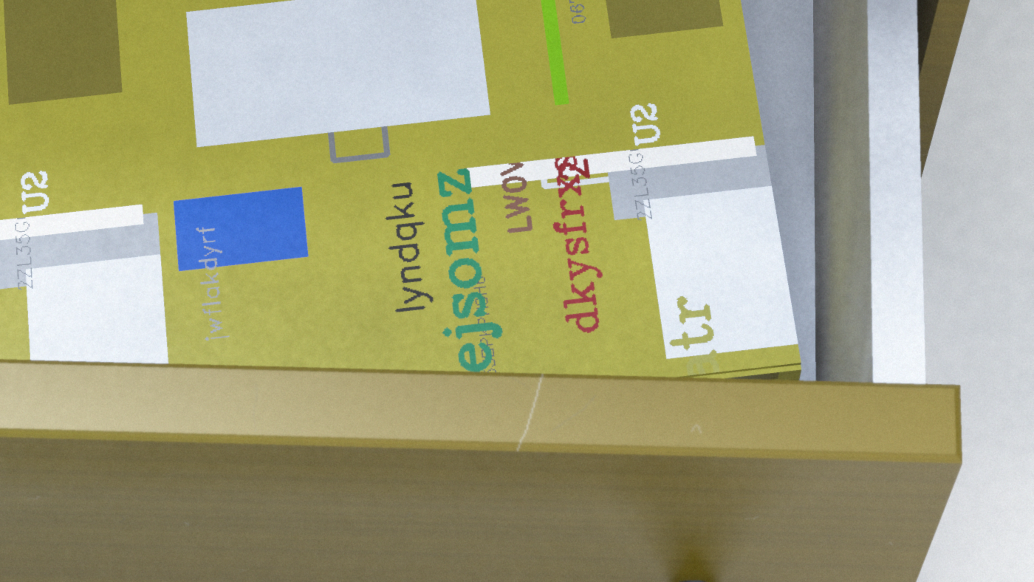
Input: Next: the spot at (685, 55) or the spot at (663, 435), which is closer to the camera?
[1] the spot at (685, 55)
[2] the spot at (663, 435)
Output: 2
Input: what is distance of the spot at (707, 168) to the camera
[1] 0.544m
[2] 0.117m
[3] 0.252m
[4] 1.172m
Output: 1
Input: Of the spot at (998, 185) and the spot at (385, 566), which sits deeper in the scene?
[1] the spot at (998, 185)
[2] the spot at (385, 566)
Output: 1
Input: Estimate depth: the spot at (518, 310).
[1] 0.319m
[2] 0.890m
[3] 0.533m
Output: 3
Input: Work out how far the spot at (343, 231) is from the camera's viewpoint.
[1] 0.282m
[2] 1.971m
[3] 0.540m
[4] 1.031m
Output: 3
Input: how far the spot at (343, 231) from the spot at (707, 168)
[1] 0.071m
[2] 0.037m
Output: 1
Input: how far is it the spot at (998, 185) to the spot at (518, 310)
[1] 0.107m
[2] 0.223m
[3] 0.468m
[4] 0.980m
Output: 1
